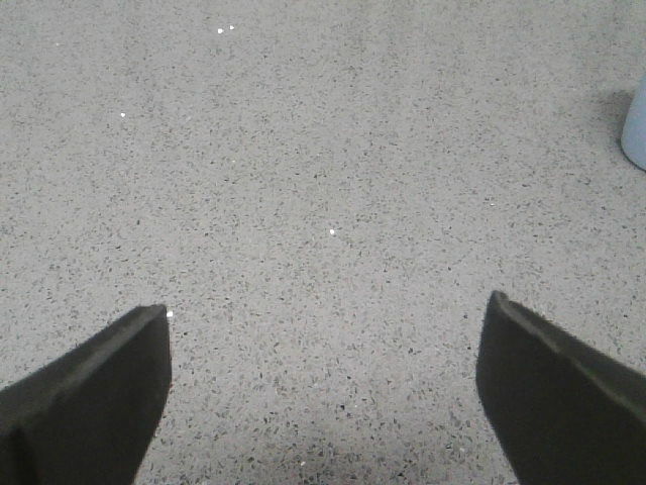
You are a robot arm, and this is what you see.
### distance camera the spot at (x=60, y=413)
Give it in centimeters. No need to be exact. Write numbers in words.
seven centimetres

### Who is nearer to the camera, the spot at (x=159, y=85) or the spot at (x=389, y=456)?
the spot at (x=389, y=456)

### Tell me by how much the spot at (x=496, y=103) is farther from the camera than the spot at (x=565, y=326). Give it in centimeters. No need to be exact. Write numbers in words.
twelve centimetres

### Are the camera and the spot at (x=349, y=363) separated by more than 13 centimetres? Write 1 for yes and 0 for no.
1

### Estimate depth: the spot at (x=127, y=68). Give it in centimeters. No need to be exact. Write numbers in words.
forty-four centimetres

